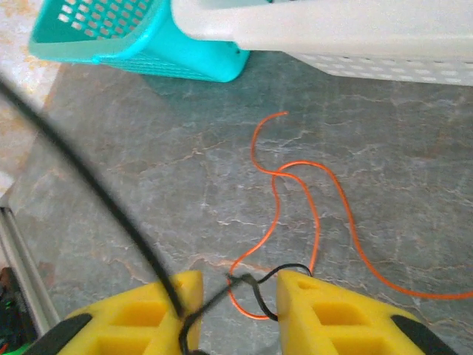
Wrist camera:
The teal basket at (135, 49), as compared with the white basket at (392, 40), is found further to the left in the image.
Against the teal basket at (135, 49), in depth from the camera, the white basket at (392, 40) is closer.
